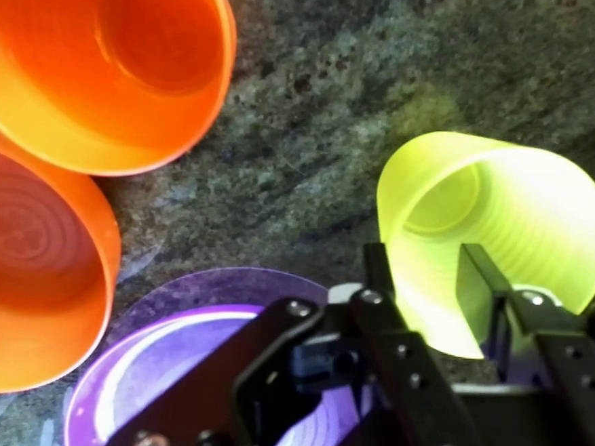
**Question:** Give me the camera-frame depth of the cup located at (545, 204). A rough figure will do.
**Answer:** about 19 centimetres

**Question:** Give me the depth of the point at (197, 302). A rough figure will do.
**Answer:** about 27 centimetres

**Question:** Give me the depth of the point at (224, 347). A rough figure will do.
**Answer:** about 11 centimetres

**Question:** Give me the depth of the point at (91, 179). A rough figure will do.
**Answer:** about 23 centimetres

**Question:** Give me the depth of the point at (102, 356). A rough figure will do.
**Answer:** about 26 centimetres

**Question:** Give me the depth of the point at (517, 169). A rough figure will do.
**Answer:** about 20 centimetres

